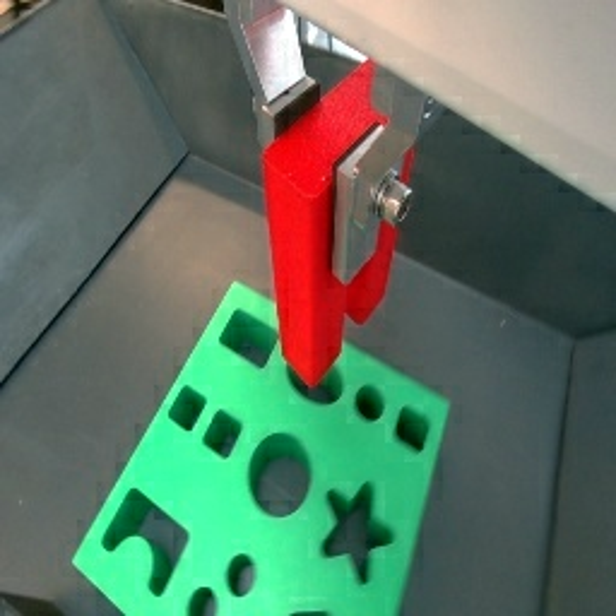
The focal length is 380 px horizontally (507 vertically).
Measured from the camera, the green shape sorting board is 30.3 cm away.
